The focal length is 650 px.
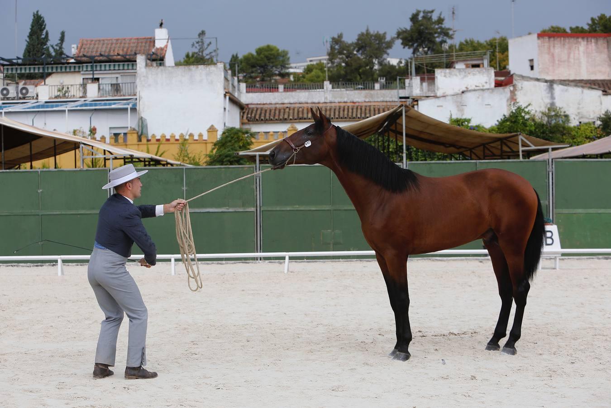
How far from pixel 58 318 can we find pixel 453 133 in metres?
10.2

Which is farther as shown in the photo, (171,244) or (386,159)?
(171,244)

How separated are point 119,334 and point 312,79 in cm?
6070

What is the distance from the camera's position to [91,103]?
3244 cm

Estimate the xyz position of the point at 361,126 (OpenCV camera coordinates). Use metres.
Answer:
(1.18, -1.62, 13.55)

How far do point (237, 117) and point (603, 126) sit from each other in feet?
57.9

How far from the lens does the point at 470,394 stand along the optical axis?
4441mm

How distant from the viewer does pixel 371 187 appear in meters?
5.77

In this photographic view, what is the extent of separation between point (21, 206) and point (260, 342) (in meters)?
9.18

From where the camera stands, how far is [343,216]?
13.3 m

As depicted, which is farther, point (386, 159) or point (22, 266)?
point (22, 266)

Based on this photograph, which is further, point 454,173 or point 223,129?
point 223,129

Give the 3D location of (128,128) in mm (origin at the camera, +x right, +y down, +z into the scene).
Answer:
(-8510, -3641, 31062)

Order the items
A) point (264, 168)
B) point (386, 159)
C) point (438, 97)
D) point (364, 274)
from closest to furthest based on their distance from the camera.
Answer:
1. point (386, 159)
2. point (364, 274)
3. point (264, 168)
4. point (438, 97)

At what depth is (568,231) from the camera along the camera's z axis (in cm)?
1325

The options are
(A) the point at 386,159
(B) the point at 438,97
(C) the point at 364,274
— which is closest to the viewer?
(A) the point at 386,159

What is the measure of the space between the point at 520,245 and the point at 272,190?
8.04 m

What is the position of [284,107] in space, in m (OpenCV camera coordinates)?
(-1.18, -5.31, 35.56)

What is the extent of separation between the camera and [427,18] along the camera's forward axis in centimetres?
6191

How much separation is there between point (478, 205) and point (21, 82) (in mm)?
43380

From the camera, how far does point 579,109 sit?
28.7 m

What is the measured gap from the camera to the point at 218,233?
13.4m

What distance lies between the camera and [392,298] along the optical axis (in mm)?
5766
